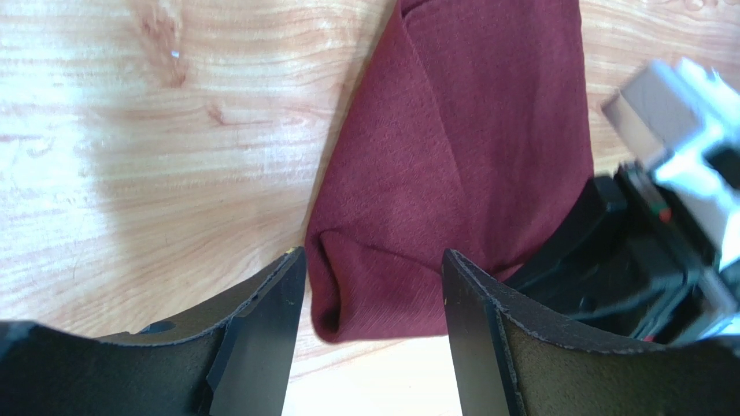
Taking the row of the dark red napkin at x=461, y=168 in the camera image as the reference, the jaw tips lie below it.
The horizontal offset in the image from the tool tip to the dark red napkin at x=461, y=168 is 5 centimetres right.
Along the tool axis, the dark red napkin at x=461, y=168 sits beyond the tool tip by 9 centimetres.
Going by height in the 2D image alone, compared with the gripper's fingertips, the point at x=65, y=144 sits higher.
